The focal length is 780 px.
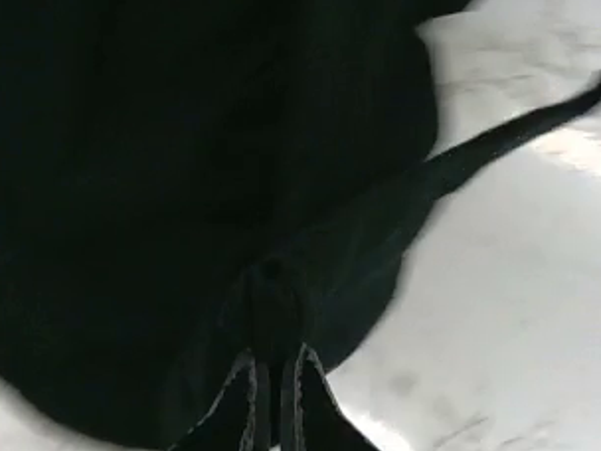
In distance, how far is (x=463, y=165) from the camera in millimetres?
374

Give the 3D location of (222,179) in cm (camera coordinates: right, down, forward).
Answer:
(-3.8, -2.2, 37.9)

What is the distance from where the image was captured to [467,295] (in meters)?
0.376

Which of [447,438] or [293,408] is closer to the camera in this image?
[293,408]

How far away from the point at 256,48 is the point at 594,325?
0.688 feet

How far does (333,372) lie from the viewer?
383 mm

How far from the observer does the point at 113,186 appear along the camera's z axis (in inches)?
14.99

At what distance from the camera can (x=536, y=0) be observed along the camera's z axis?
373 millimetres

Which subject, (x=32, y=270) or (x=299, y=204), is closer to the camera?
(x=299, y=204)

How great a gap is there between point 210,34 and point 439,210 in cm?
14.1

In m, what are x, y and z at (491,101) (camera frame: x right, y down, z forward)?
(0.091, -0.059, 0.376)

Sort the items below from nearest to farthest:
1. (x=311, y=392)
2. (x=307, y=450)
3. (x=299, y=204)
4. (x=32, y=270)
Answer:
(x=307, y=450), (x=311, y=392), (x=299, y=204), (x=32, y=270)

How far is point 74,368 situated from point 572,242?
25.3 centimetres

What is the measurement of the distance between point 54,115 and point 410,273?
0.631 ft

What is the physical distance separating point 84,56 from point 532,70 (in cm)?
21.8

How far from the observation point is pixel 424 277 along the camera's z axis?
0.379 metres

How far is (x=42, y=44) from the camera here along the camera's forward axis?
1.271ft

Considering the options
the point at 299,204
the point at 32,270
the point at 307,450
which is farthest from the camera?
the point at 32,270

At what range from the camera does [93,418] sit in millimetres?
390

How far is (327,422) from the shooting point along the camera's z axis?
0.333ft

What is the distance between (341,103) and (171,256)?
111 mm

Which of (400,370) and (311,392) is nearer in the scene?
(311,392)

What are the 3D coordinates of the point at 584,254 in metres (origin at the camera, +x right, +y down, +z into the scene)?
(0.134, 0.014, 0.369)
